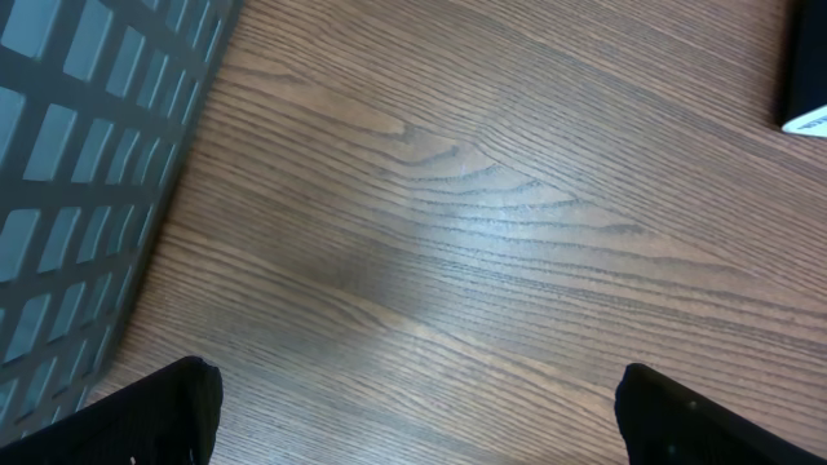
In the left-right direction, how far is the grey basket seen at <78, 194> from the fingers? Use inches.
5.1 inches left
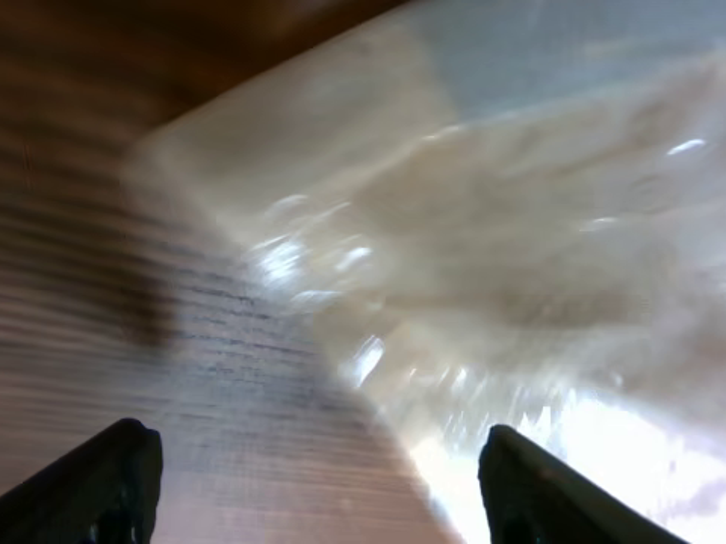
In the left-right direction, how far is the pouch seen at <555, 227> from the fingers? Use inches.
1.9 inches right
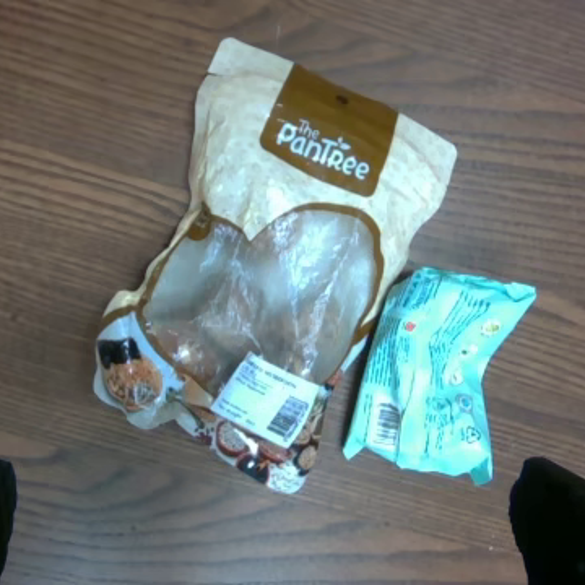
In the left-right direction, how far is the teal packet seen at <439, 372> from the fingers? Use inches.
3.9 inches right
